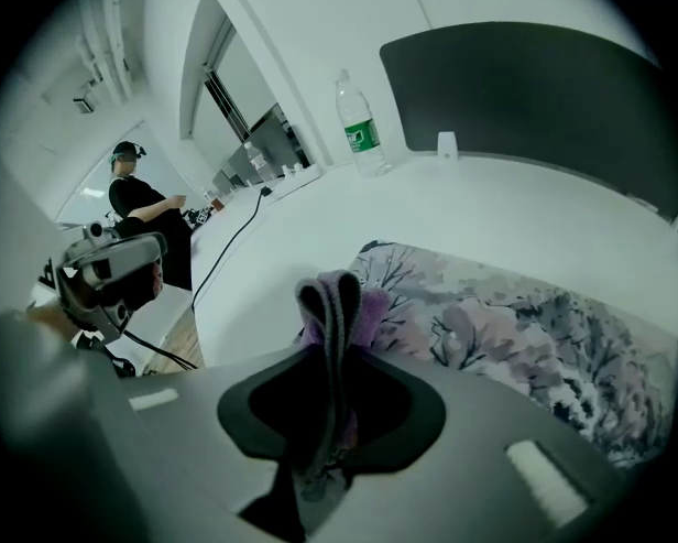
What depth does the camera see point [229, 184] at?
=> 1.311 metres
Depth to the cloth near [332, 307], please.
=> 0.098 metres
Which is the closer of the two, point [292, 312] or point [407, 178]?
=> Point [292, 312]
Camera-to-point [484, 202] range?
=> 0.178 metres
the depth at point [435, 185]?
=> 0.239 metres
